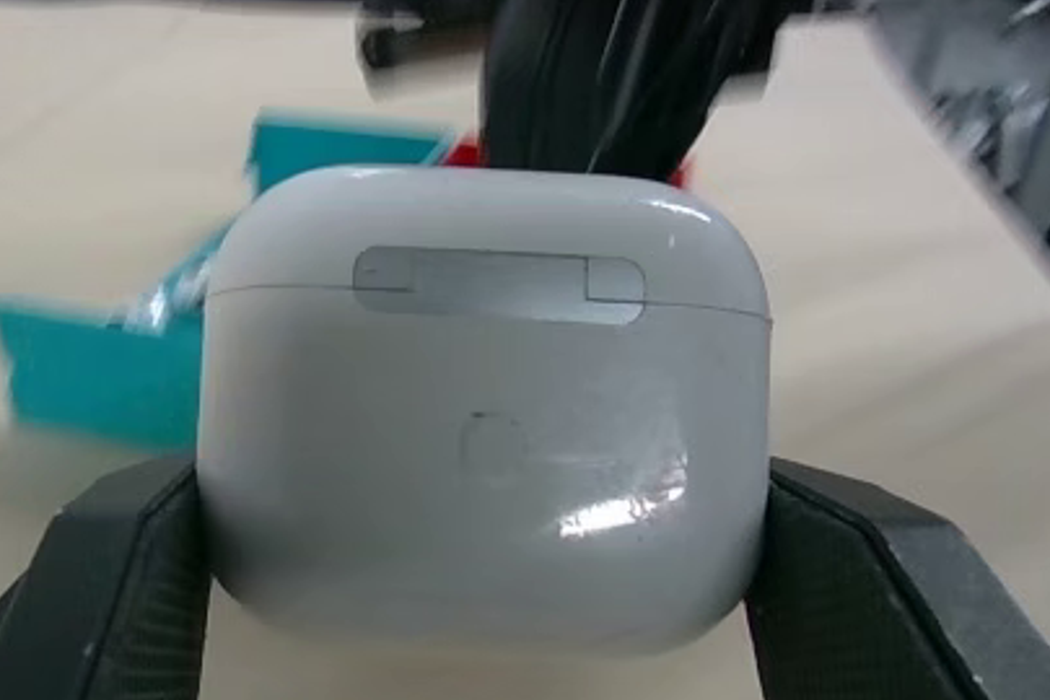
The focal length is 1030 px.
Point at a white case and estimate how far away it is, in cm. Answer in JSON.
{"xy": [486, 392], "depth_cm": 8.8}
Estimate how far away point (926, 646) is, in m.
0.07
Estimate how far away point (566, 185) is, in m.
0.09
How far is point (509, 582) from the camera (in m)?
0.09
